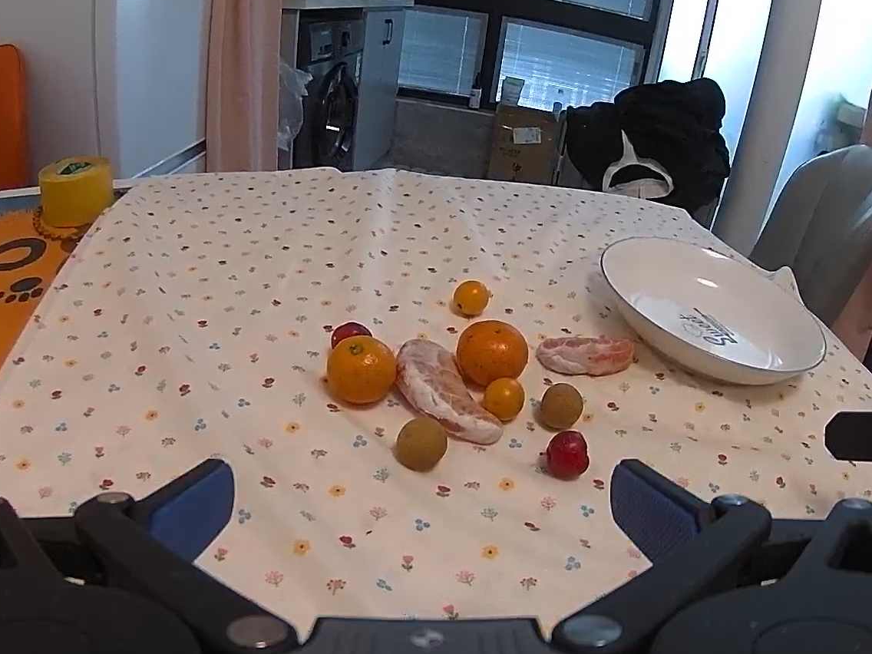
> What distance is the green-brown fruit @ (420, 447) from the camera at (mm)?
282 mm
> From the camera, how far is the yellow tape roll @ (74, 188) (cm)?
46 cm
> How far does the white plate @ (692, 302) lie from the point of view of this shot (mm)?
477 mm
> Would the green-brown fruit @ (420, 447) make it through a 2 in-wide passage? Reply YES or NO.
YES
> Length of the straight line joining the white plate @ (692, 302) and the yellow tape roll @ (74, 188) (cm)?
59 cm
